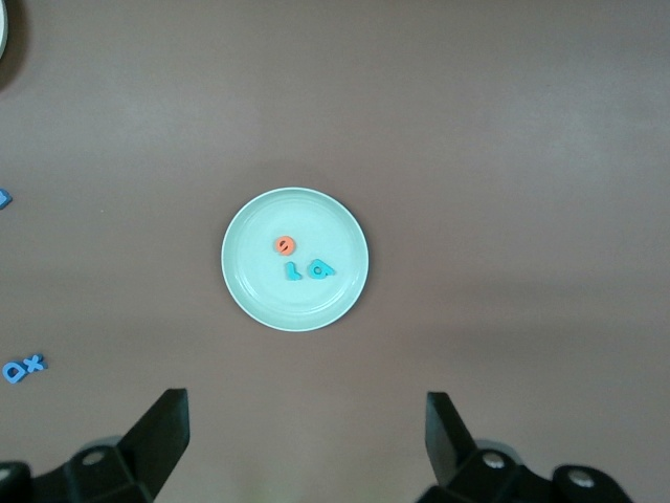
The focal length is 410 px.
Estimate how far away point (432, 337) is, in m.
0.584
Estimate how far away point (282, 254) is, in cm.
56.0
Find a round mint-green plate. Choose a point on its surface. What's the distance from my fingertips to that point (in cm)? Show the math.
Where the fingertips would meet: pixel (311, 400), depth ≈ 16.4 cm
Round mint-green plate: pixel (300, 290), depth ≈ 57.0 cm
Forward = object depth − fingertip depth = 57.0 − 16.4 = 40.6 cm
Right of the fingertips ≈ -4.1 cm
Down from the fingertips ≈ -0.7 cm
Distance = √(forward² + right² + down²) = √(40.6² + (-4.1)² + (-0.7)²) = 40.8 cm
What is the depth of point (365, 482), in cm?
62.6
